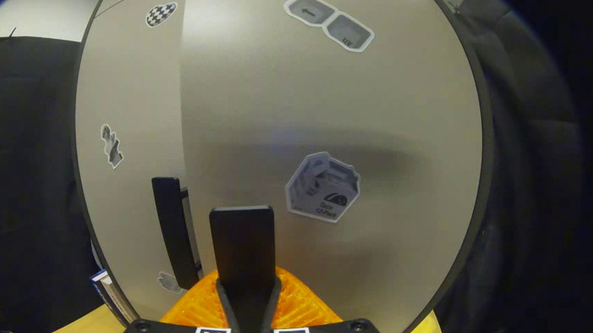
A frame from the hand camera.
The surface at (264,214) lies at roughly 9.4 centimeters from the camera.
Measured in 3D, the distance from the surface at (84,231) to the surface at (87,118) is 94.8 centimeters.
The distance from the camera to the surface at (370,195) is 13.2 centimeters.
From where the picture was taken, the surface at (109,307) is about 30.6 centimeters away.
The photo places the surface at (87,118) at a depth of 20.4 centimeters.
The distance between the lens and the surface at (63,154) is 60.2 centimeters.
